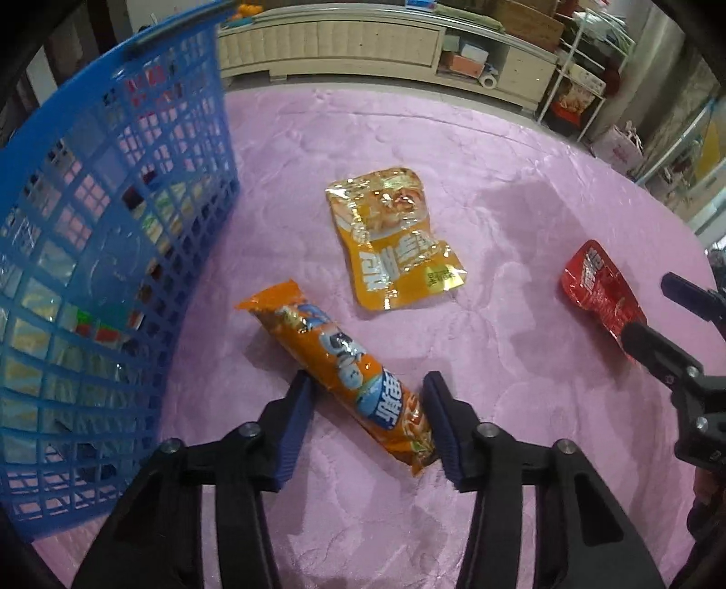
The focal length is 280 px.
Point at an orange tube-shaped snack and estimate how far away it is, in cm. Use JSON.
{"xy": [389, 412], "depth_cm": 9.9}
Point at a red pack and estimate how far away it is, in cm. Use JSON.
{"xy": [593, 283], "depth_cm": 14.9}
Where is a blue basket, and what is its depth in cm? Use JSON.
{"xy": [142, 219], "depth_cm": 7.8}
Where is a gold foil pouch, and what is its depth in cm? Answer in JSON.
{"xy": [399, 264], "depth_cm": 14.5}
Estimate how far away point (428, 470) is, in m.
0.111
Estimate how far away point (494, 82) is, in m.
0.943
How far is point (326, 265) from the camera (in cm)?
14.8
